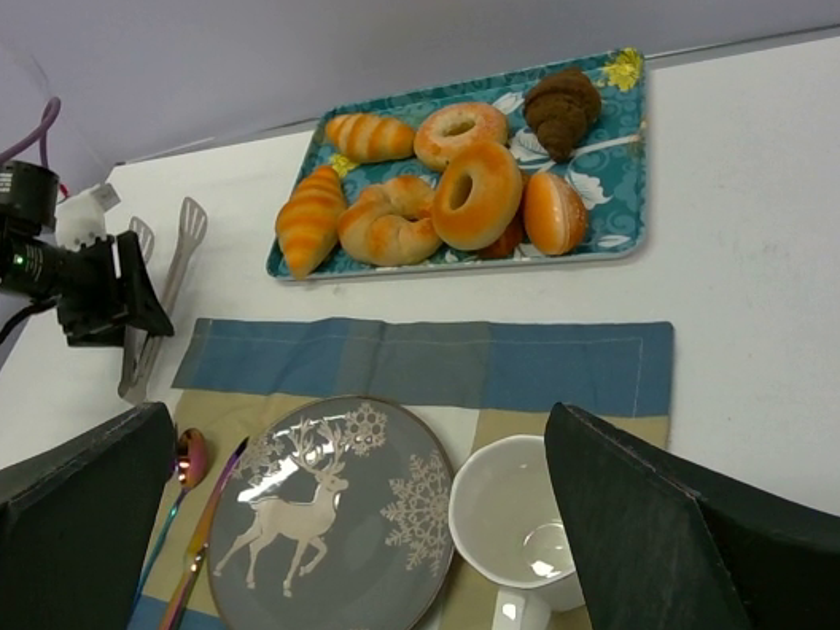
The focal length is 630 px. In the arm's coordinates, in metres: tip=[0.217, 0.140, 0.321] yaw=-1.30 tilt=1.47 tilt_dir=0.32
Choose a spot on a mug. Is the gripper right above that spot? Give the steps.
Mug: pixel (506, 525)
Going straight down, the gripper lands at: (537, 600)
Error right in the image ≈ -0.017 m
Error up in the image ≈ 0.050 m
Image right, in the arm's axes = (cos(yaw), sin(yaw)) = (cos(-1.30), sin(-1.30)) = (0.267, -0.964)
Image up, in the arm's axes = (-sin(yaw), cos(yaw)) = (0.964, 0.267)
Move = error right × image right + error up × image up = -0.017 × (0.267, -0.964) + 0.050 × (0.964, 0.267) = (0.044, 0.030) m
New position = tip + move = (0.217, 0.140) + (0.044, 0.030) = (0.261, 0.170) m
Distance to move = √(0.044² + 0.030²) = 0.053 m
Lined up (within 0.02 m)? 0.053 ≥ 0.02, so no
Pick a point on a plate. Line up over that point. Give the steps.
Plate: pixel (330, 554)
Going straight down, the gripper lands at: (537, 600)
Error right in the image ≈ -0.163 m
Error up in the image ≈ 0.062 m
Image right, in the arm's axes = (cos(yaw), sin(yaw)) = (cos(-1.30), sin(-1.30)) = (0.267, -0.964)
Image up, in the arm's axes = (-sin(yaw), cos(yaw)) = (0.964, 0.267)
Move = error right × image right + error up × image up = -0.163 × (0.267, -0.964) + 0.062 × (0.964, 0.267) = (0.016, 0.174) m
New position = tip + move = (0.217, 0.140) + (0.016, 0.174) = (0.233, 0.314) m
Distance to move = √(0.016² + 0.174²) = 0.175 m
Already lined up (within 0.02 m)? 0.175 ≥ 0.02, so no
